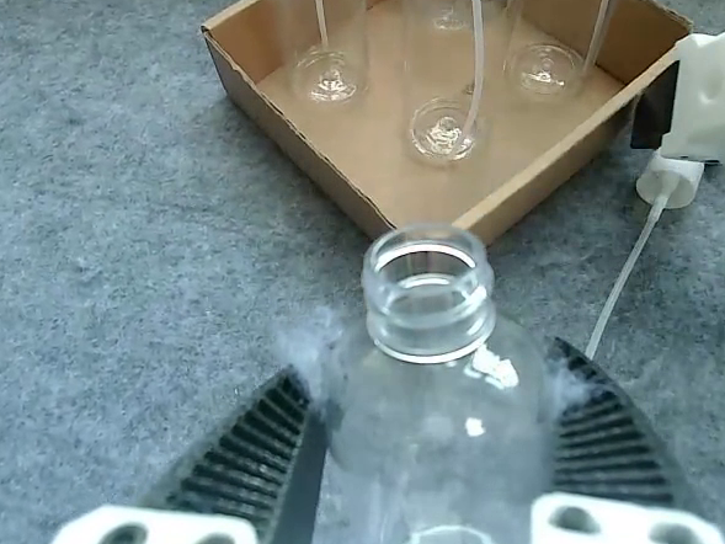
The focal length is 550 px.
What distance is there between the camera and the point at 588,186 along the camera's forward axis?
0.246 meters

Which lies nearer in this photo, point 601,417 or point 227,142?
point 601,417

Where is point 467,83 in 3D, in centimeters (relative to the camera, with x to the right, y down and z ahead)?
(5.2, -9.3, 27.5)

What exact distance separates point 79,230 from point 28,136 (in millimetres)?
68

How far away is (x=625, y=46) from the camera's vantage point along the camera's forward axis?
9.84 inches

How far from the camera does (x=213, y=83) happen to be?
290 mm

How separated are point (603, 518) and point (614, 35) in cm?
24.1

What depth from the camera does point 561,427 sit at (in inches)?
4.00

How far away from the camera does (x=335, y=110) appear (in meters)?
0.273

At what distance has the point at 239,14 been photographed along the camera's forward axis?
252 mm

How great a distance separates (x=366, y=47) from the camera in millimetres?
281

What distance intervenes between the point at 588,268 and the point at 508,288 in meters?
0.035

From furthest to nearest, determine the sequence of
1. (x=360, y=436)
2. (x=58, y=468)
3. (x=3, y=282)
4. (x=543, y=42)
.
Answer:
(x=543, y=42)
(x=3, y=282)
(x=58, y=468)
(x=360, y=436)

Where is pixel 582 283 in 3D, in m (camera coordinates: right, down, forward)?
(0.090, 0.005, 0.227)

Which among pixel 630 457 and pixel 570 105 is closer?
pixel 630 457

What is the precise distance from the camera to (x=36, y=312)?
239 mm

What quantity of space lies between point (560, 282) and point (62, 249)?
21.8 centimetres

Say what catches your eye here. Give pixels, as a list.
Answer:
- uncapped clear bottle [428,315]
